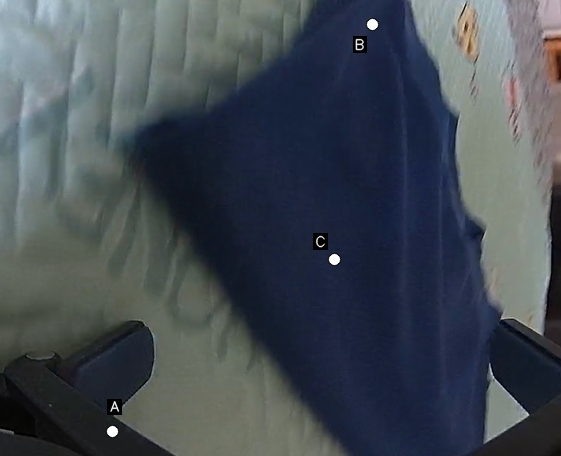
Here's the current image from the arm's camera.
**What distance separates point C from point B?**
12.4 centimetres

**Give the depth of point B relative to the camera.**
24.8 centimetres

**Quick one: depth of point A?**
7.4 centimetres

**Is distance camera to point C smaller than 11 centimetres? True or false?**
False

